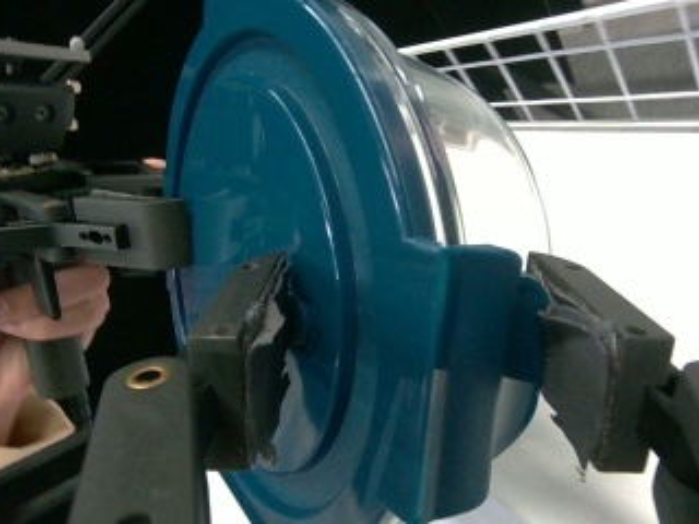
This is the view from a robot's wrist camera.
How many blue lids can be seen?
Just one

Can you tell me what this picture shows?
A clear round container with a blue lid is tipped on its side between black gripper fingers, with a hand at the left and a white wire rack behind.

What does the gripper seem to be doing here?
The gripper seems to be grasping the edge of a lidded clear container, perhaps to open or move it.

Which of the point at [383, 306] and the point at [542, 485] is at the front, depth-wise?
point at [383, 306]

